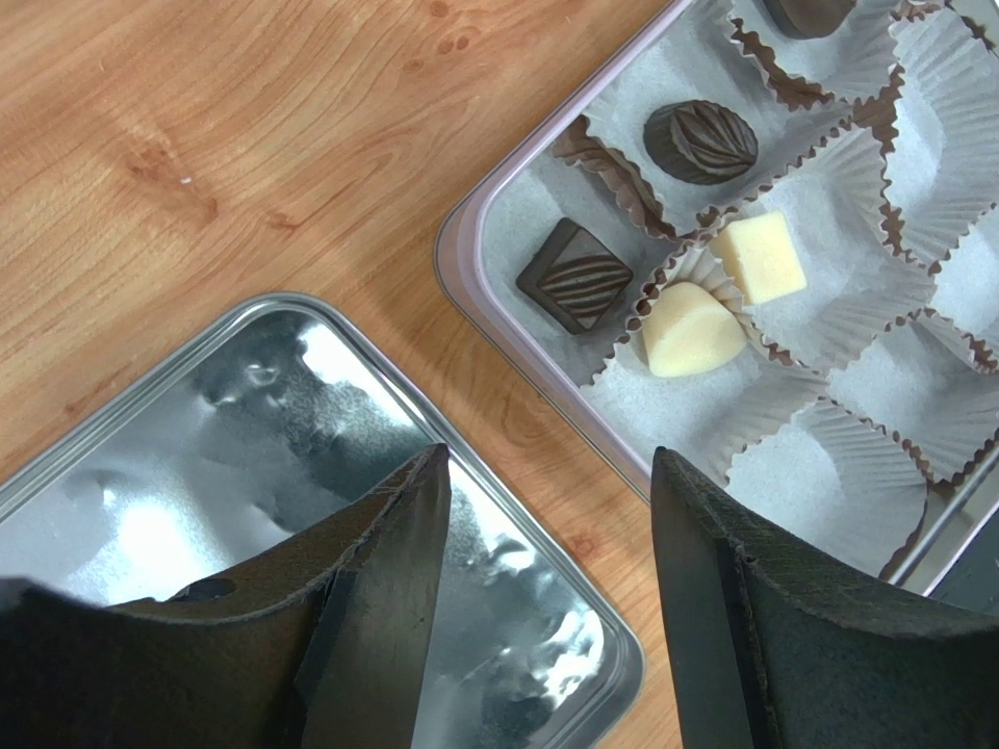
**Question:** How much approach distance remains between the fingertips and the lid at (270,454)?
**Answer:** 2.9 cm or so.

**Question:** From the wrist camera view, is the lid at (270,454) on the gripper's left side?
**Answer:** yes

